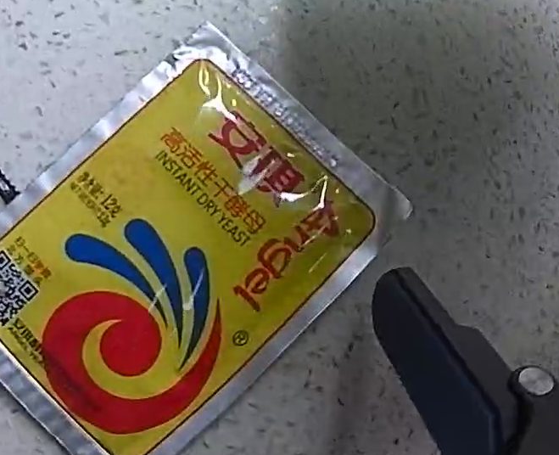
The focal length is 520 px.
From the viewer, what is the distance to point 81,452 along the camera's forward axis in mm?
112

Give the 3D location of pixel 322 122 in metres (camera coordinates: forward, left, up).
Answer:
(0.130, -0.011, 0.026)

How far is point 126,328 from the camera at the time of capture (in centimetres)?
11.4

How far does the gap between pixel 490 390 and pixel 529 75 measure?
0.345ft

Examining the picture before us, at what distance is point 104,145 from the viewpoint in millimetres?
118

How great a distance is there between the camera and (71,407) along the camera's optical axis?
0.364 ft

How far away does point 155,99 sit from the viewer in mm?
121

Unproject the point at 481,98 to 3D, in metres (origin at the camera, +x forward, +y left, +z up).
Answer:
(0.140, -0.060, 0.034)

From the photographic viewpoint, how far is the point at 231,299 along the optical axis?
0.120m

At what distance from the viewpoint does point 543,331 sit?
138mm

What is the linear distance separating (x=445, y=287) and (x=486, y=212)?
0.077 ft

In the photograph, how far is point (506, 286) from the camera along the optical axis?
0.448 ft

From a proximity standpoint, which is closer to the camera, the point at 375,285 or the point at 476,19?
the point at 375,285

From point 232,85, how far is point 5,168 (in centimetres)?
6.1

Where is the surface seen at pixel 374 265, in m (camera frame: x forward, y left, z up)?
(0.130, -0.024, -0.010)

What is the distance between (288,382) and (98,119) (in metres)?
0.080

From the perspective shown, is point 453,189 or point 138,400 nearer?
point 138,400

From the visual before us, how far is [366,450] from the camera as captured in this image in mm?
126

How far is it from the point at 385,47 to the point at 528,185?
0.059 metres

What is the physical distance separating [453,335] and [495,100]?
0.079m
